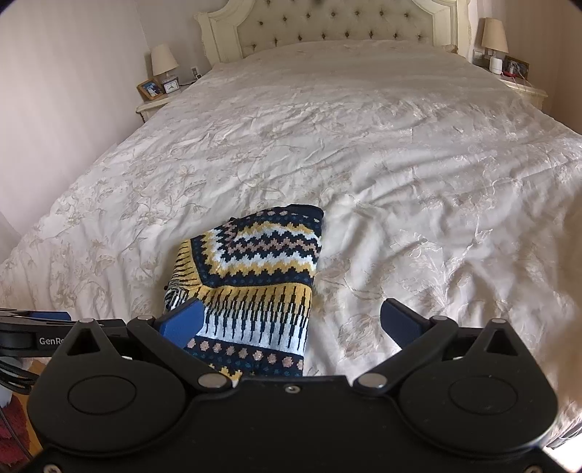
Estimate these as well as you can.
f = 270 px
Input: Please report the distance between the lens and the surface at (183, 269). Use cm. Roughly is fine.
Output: 37 centimeters
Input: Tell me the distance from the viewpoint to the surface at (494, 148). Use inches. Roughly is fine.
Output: 20 inches
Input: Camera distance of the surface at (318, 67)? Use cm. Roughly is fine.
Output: 108 centimeters
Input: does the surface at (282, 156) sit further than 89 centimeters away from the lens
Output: no
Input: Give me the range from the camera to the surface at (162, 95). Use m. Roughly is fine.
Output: 1.56 meters
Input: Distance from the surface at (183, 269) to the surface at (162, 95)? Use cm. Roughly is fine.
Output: 178 centimeters
